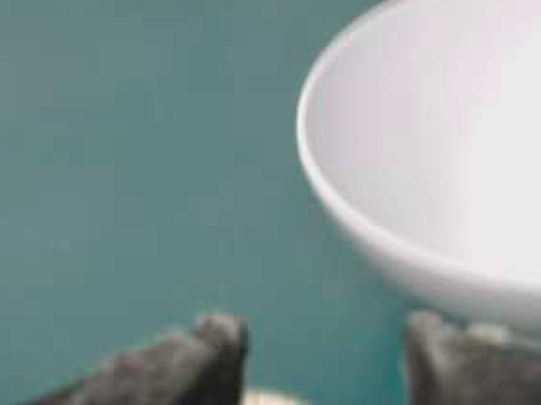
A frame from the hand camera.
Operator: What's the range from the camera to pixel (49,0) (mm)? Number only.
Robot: 567
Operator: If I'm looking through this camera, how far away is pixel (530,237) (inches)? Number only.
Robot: 15.0
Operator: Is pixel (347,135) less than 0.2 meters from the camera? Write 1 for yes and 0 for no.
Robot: 0
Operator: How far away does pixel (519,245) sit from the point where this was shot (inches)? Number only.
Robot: 14.9
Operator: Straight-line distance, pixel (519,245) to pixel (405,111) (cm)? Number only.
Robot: 5.6
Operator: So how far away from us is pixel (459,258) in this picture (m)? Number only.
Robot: 0.370
